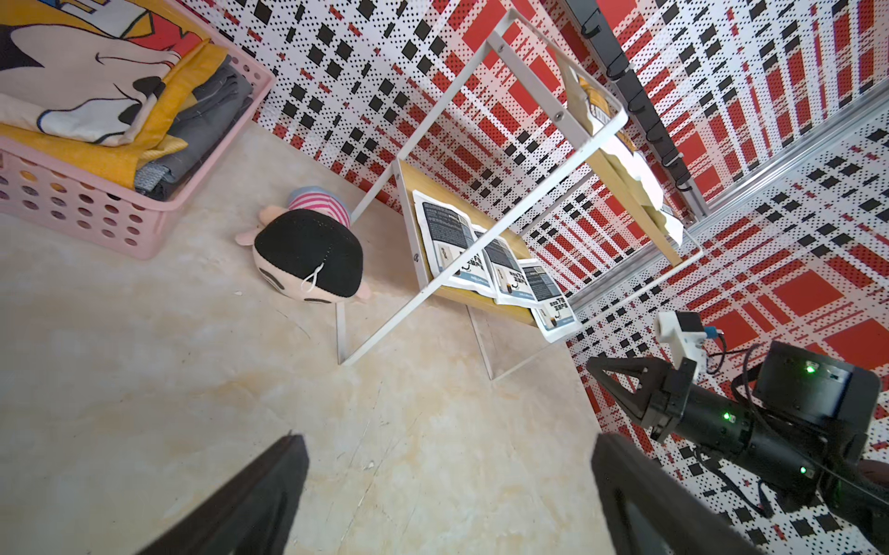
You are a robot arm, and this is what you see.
distance from fingertips to the pink basket seen at (88, 205) (cm)	33
the yellow cloth seen at (112, 163) along-axis offset from fingertips (cm)	19
shift to point the jaws at the yellow cloth seen at (112, 163) (cm; positive means right and up)	(-26, 5)
